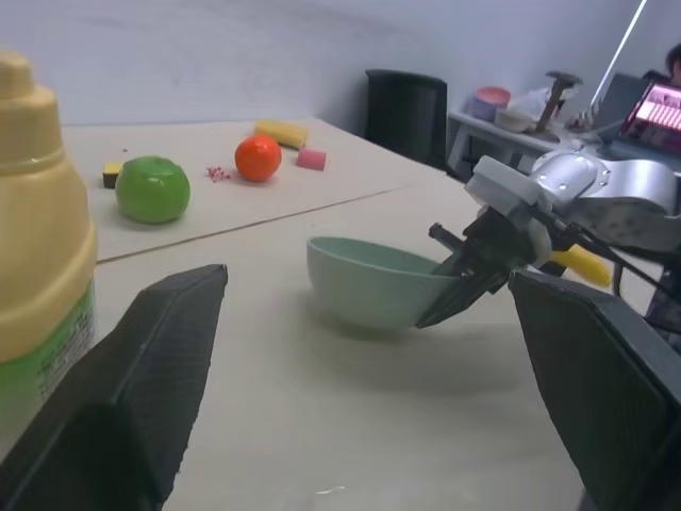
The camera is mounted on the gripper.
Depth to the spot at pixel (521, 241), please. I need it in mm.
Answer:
That's 312 millimeters.
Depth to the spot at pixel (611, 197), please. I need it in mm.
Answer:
That's 312 millimeters.
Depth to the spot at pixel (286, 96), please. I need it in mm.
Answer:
That's 885 millimeters.
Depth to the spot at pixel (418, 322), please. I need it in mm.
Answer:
That's 334 millimeters.
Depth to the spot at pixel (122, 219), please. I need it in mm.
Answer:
That's 432 millimeters.
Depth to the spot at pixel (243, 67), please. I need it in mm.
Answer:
That's 795 millimeters.
